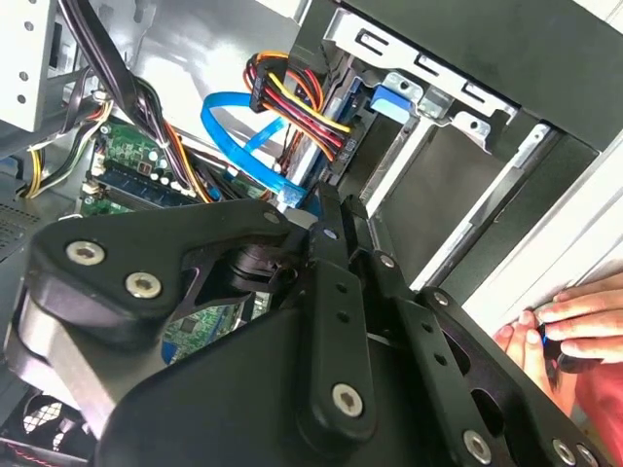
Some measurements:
Which is closer to the camera if you compare the spot at pixel [301, 29] and the spot at pixel [37, 435]?
Answer: spot at pixel [301, 29]
Say which is nearer to the lens: the spot at pixel [189, 272] or the spot at pixel [76, 185].
Answer: spot at pixel [189, 272]
Which of these two is further from the camera: the spot at pixel [421, 329], the spot at pixel [74, 394]?
Answer: spot at pixel [421, 329]
What is the Euclidean distance between the spot at pixel [189, 272] and the spot at pixel [76, 185]? I need it in millimetres. Roughly is fine. Number only.
Answer: 320
